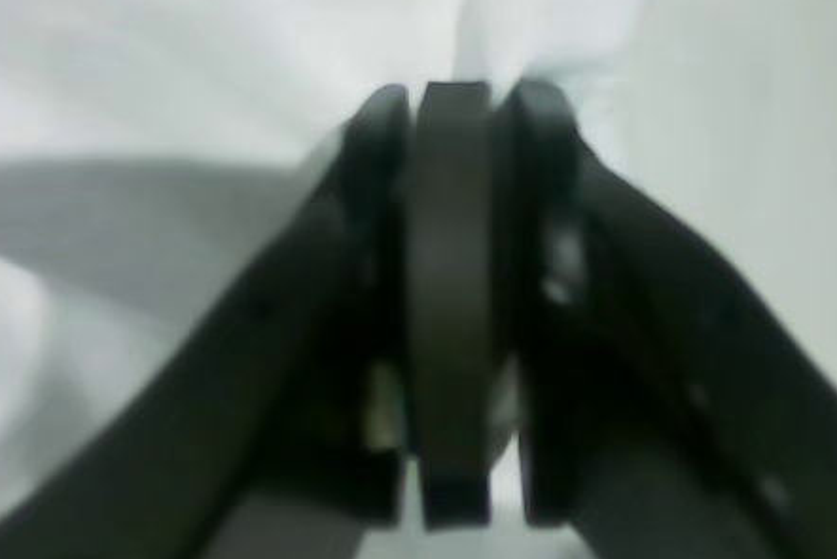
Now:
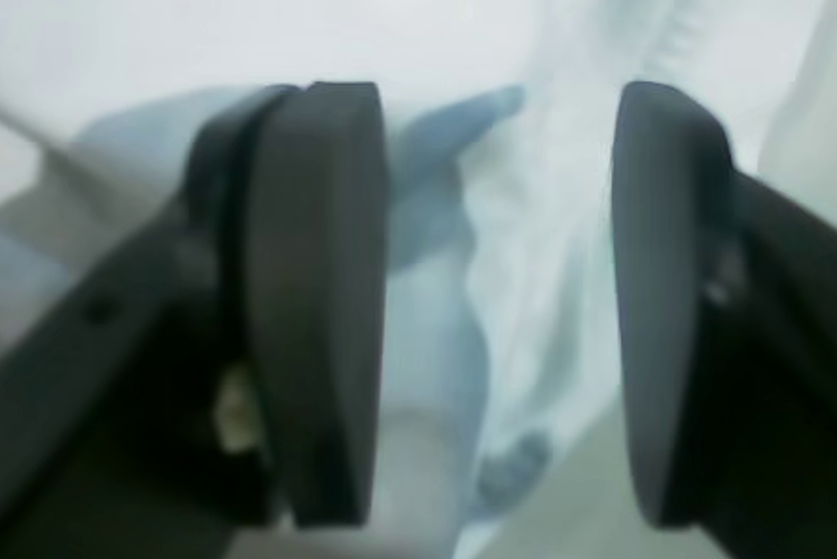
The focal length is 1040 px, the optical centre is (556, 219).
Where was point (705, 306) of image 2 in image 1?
on the gripper
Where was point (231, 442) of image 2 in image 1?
on the gripper
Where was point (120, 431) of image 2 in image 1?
on the gripper
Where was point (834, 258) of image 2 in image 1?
on the gripper
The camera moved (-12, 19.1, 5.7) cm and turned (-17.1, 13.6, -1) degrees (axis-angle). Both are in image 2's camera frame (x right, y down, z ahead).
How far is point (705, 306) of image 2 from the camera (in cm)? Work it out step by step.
In image 1: it moves with the camera, so can't triangulate
Depth ≈ 8.4 cm
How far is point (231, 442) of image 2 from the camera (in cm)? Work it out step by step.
In image 1: it moves with the camera, so can't triangulate
Depth ≈ 8.8 cm
